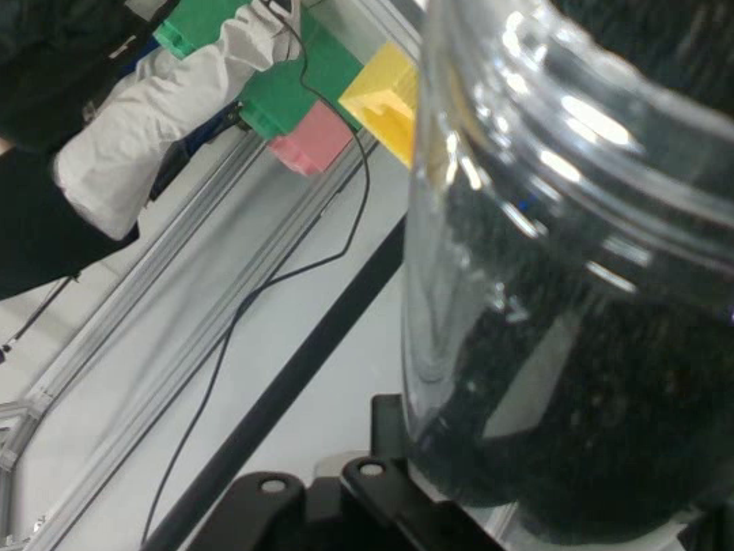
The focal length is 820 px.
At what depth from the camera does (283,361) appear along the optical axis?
1709mm

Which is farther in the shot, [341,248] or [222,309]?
[222,309]

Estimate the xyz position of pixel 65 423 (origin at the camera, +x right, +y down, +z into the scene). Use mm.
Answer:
(-922, 456, 2562)

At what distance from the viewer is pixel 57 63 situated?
1029 millimetres

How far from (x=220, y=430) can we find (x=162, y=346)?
2.102 ft

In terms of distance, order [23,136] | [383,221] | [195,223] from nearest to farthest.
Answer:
[23,136], [383,221], [195,223]

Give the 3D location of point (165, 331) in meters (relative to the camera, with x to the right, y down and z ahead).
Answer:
(-0.576, 0.160, 2.369)

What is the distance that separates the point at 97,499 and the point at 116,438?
0.152 m

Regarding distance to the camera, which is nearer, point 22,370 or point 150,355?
point 150,355

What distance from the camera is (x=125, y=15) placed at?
3.428 ft

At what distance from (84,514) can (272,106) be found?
1.094 m

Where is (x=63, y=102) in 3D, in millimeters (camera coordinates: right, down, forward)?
(-407, -232, 1126)

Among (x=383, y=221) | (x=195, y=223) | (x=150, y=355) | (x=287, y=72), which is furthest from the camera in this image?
(x=195, y=223)

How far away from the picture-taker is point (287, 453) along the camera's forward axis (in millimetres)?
1427

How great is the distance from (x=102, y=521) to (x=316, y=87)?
113.6 centimetres

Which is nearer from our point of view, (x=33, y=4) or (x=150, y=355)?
(x=33, y=4)

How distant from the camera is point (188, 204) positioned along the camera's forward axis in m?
2.828

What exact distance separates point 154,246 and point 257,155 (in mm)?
481

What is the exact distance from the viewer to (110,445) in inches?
80.81

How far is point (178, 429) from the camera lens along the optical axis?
75.06 inches

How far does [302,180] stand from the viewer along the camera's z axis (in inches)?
87.53

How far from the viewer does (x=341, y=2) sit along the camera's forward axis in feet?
6.068

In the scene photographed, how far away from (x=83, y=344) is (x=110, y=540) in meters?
1.154
